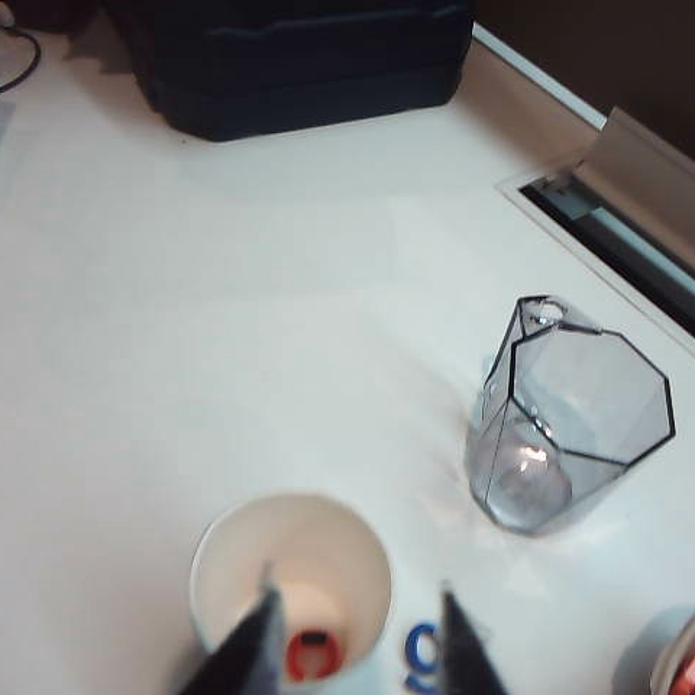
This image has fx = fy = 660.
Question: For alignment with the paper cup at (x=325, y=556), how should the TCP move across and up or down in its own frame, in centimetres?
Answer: Aligning the claw with the paper cup at (x=325, y=556) in the end effector's frame takes 3.5 centimetres left and 14.8 centimetres down.

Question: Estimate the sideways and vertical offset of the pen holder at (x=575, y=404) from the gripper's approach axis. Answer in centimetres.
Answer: In gripper coordinates, pointing the fingers straight at the pen holder at (x=575, y=404) calls for a shift of 8.9 centimetres right and 13.2 centimetres down.

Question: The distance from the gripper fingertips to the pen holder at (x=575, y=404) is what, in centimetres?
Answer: From the fingertips, the distance to the pen holder at (x=575, y=404) comes to 27.7 centimetres.

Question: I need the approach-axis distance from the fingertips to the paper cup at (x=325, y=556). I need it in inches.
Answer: Measured along the approach axis, the fingertips are short of the paper cup at (x=325, y=556) by 5.3 inches.

